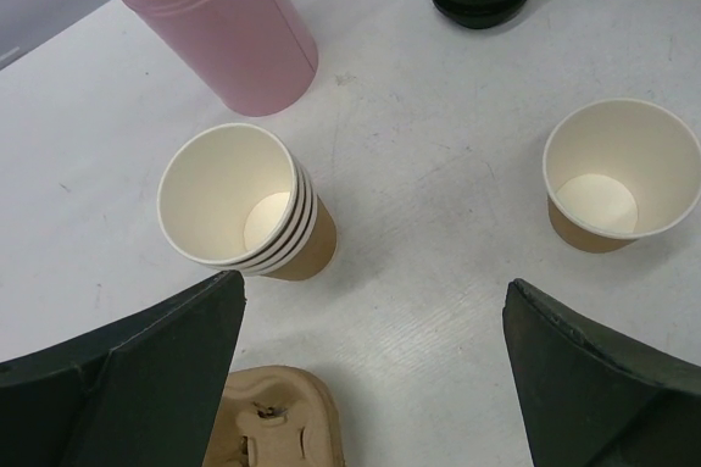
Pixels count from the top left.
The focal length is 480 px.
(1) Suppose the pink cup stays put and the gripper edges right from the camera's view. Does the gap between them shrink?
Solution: no
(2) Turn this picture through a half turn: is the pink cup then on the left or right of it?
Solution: right
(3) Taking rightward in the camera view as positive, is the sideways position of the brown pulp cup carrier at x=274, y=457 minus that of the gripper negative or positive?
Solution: negative
